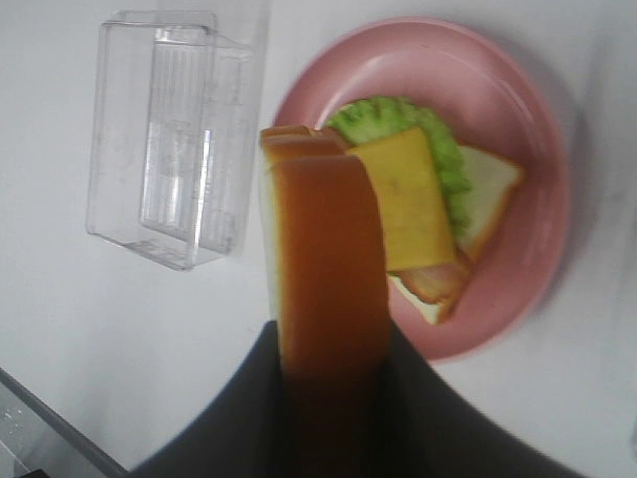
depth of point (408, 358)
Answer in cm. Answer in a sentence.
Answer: Point (408, 358) has a depth from the camera of 9.6 cm.
